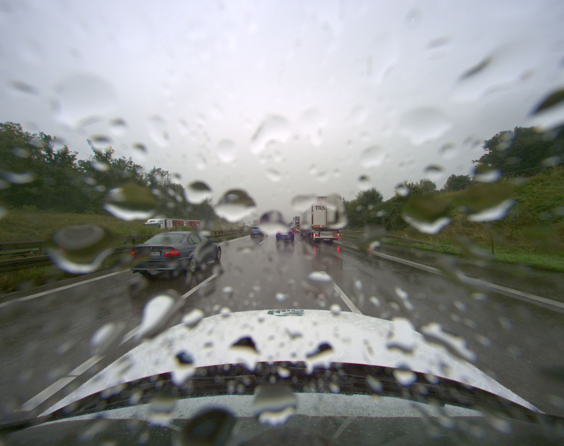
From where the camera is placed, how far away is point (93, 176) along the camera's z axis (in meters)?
63.4

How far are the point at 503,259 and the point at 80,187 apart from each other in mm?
78422

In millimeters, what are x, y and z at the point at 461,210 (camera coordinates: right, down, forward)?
(15125, -1030, 18876)

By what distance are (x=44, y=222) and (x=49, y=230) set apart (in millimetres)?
2811

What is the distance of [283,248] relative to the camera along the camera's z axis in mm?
20526

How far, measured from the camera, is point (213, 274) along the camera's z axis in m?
7.20

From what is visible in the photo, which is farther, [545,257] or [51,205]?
[51,205]

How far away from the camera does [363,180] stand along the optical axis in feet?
61.4

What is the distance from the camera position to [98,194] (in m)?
60.3

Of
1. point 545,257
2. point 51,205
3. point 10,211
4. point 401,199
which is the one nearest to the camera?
point 545,257

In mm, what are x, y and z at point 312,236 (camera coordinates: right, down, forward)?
(2613, 1172, 19440)

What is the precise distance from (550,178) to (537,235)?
663 cm

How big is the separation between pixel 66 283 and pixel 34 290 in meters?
0.90

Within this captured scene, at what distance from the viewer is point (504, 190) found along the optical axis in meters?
17.4

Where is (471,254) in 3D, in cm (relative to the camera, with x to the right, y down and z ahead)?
(893, 147, 1052)

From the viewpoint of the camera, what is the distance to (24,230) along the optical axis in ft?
95.6

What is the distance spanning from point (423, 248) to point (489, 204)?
7.58m

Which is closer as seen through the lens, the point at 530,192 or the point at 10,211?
the point at 530,192

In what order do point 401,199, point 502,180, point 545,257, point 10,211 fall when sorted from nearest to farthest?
1. point 545,257
2. point 502,180
3. point 401,199
4. point 10,211

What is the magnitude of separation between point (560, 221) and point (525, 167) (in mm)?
90905

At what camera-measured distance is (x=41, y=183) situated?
4326cm

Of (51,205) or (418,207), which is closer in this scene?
(418,207)

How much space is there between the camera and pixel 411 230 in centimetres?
2225
